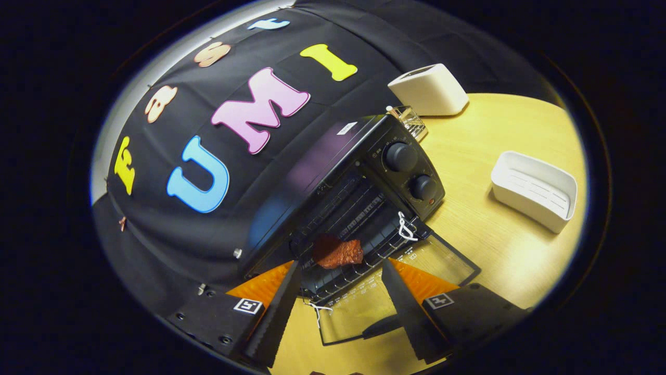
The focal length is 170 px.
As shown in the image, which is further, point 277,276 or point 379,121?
point 379,121

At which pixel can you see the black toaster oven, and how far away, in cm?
(333, 172), 16.6 cm

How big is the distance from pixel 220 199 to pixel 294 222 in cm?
62.1

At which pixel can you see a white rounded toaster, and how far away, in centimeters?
(428, 89), 31.2 centimeters

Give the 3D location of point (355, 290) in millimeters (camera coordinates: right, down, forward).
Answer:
(32, 202, 264)

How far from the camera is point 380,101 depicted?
659 mm

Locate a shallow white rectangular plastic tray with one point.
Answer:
(535, 190)

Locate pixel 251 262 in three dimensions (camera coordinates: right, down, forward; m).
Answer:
(-0.117, 0.105, 0.192)

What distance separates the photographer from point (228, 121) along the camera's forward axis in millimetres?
517

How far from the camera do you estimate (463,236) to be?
194mm

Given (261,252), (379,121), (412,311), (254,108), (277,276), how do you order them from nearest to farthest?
(412,311)
(277,276)
(379,121)
(261,252)
(254,108)

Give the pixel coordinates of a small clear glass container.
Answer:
(410, 121)

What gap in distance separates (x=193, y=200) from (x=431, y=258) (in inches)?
34.09

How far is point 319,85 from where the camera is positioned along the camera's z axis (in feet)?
1.870

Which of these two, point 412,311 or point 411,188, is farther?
point 411,188

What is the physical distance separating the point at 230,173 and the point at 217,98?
39.7 cm

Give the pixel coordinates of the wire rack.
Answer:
[354,239]

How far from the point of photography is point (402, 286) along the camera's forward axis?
9.2 cm

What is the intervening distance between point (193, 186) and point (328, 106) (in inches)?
27.63

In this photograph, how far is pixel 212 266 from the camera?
25.10 inches

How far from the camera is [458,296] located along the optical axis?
5.9 cm

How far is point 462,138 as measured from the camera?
0.985 feet

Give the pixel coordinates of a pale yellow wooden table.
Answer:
(484, 245)
